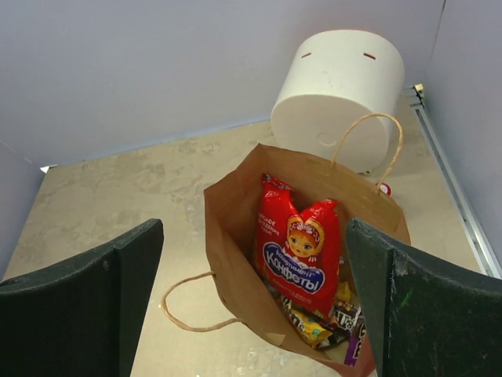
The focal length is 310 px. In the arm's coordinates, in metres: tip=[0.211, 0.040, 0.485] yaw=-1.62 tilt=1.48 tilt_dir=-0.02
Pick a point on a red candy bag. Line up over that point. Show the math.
Red candy bag: at (299, 245)
Spot straight below the gripper: (328, 344)
Offset right in the image ≈ -0.014 m
Offset up in the image ≈ 0.111 m
Image right, in the arm's axes = (cos(yaw), sin(yaw)) = (cos(-1.62), sin(-1.62)) = (-0.049, -0.999)
Image up, in the arm's axes = (-sin(yaw), cos(yaw)) = (0.999, -0.049)
Move = offset right × image right + offset up × image up = -0.014 × (-0.049, -0.999) + 0.111 × (0.999, -0.049) = (0.112, 0.009) m
Goal = tip + move = (0.211, 0.040) + (0.112, 0.009) = (0.323, 0.049) m
Length of the move = √(0.112² + 0.009²) = 0.112 m
Already lined up (within 0.02 m)? 0.112 ≥ 0.02, so no
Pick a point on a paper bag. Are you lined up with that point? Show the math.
Paper bag: at (316, 178)
Spot straight below the gripper: (328, 344)
Offset right in the image ≈ 0.022 m, after correcting for the viewing angle (in raw pixels, the point is left of the landing spot)
Offset up in the image ≈ 0.194 m
Image right, in the arm's axes = (cos(yaw), sin(yaw)) = (cos(-1.62), sin(-1.62)) = (-0.049, -0.999)
Image up, in the arm's axes = (-sin(yaw), cos(yaw)) = (0.999, -0.049)
Move = offset right × image right + offset up × image up = 0.022 × (-0.049, -0.999) + 0.194 × (0.999, -0.049) = (0.193, -0.031) m
Goal = tip + move = (0.211, 0.040) + (0.193, -0.031) = (0.404, 0.009) m
Length of the move = √(0.193² + (-0.031)²) = 0.195 m
Lined up (within 0.02 m)? 0.195 ≥ 0.02, so no
